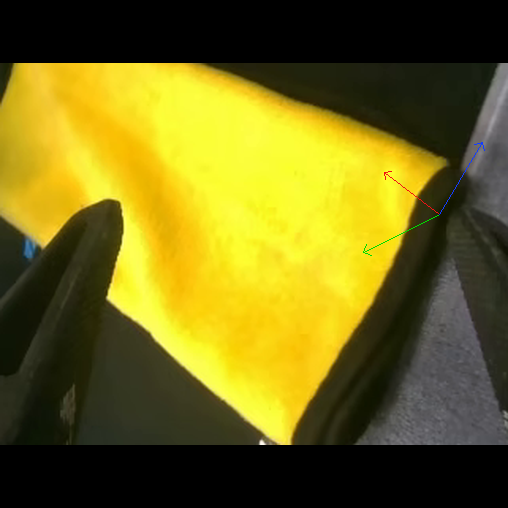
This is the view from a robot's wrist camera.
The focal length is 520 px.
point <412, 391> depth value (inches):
8.1
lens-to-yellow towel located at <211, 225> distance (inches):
9.7
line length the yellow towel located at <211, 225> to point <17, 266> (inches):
7.9
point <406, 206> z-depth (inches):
7.2
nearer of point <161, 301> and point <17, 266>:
point <161, 301>
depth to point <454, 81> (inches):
7.7
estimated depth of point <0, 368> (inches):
3.2
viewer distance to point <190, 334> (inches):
9.6
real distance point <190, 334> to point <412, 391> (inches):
4.0
